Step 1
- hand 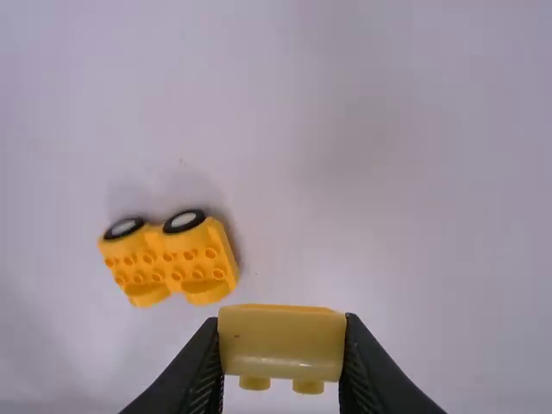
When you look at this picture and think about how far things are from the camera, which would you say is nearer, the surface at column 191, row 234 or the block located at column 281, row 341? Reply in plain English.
The block located at column 281, row 341, it seems.

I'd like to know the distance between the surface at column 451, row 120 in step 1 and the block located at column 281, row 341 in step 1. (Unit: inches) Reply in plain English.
5.6 inches or so.

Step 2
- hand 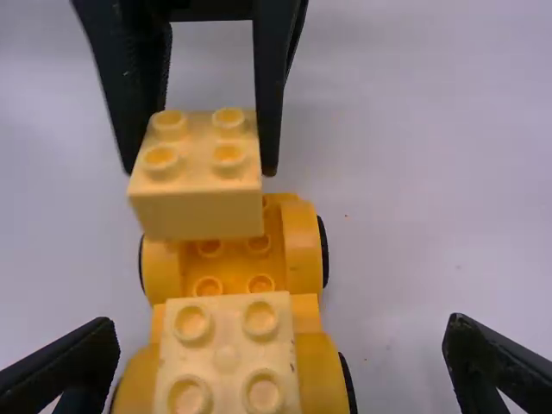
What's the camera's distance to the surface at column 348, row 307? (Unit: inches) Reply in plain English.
Estimated at 4.8 inches.

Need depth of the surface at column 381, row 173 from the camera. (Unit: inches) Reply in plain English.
Estimated at 6.3 inches.

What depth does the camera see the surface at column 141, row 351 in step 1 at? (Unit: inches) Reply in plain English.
Roughly 12.3 inches.

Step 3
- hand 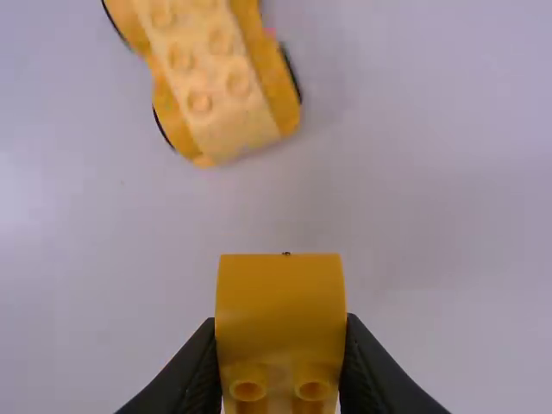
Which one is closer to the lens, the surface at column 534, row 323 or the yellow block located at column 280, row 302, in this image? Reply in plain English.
The yellow block located at column 280, row 302 is nearer the lens.

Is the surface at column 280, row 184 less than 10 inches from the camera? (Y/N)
Y.

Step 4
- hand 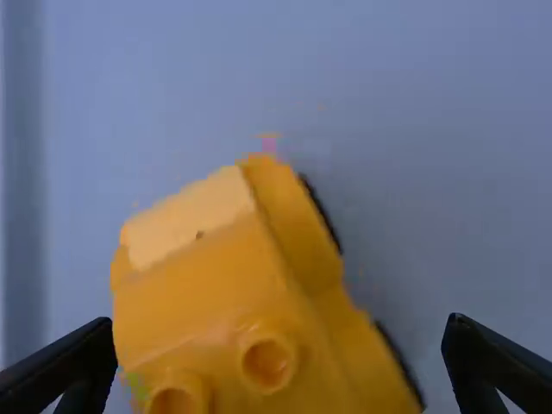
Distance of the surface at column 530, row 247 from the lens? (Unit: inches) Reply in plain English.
4.4 inches.

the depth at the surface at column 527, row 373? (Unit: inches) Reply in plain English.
Depth: 2.5 inches.

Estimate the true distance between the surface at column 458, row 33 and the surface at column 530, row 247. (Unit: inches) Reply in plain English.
About 3.1 inches, straight-line.

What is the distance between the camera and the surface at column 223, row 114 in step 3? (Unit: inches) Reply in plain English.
The camera is 5.0 inches from the surface at column 223, row 114 in step 3.

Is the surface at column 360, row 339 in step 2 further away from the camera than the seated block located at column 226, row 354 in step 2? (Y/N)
Y.

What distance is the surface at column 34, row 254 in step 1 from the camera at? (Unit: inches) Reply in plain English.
Looks like 11.1 inches.

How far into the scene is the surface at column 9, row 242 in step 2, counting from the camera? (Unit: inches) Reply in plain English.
Roughly 5.5 inches from the viewpoint.

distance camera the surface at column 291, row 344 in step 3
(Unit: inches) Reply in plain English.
It's about 3.2 inches away.

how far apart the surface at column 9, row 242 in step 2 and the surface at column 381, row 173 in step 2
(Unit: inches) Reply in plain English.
It comes to 6.5 inches.

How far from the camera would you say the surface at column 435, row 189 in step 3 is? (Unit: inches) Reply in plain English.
It's 6.7 inches away.

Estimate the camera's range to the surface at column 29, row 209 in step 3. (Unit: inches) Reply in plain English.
Somewhere near 7.0 inches.

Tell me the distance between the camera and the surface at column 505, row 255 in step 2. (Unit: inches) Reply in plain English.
5.2 inches from the camera.

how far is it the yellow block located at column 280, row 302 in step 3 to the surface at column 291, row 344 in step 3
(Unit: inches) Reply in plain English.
0.4 inches or so.

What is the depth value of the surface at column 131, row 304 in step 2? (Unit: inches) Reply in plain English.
Close to 4.8 inches.

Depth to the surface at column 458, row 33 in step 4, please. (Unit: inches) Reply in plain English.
The surface at column 458, row 33 in step 4 sits about 4.7 inches away.

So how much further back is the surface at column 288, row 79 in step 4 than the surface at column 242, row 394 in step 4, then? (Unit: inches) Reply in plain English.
Estimated 2.3 inches.

